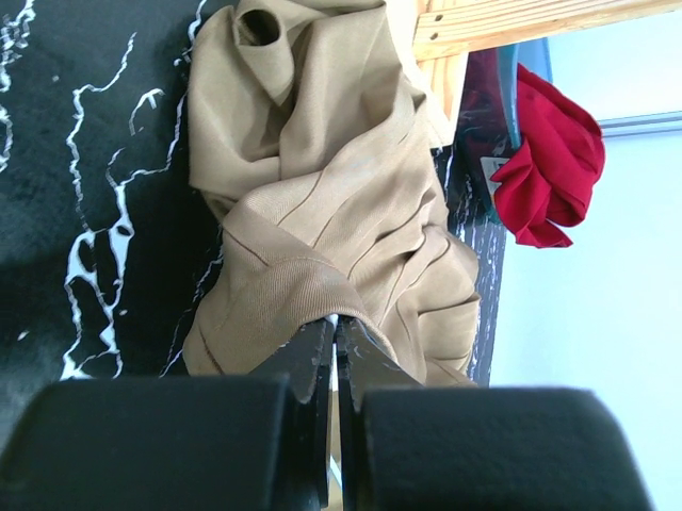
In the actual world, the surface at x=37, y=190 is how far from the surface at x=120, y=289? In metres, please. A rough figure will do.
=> About 0.05 metres.
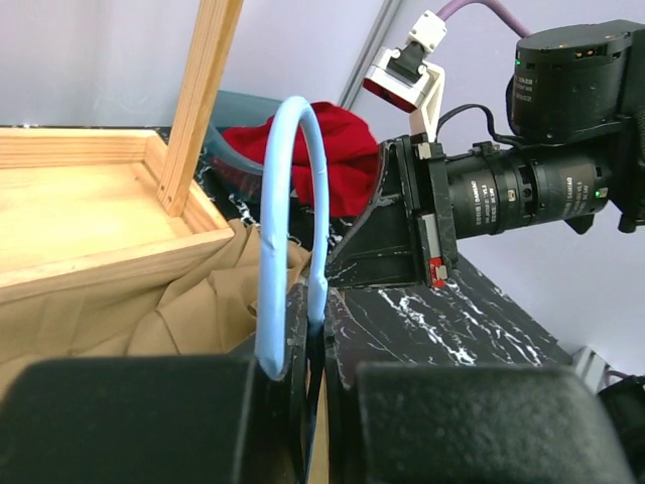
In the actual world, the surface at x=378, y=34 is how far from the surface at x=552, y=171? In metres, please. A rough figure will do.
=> About 0.74 metres.
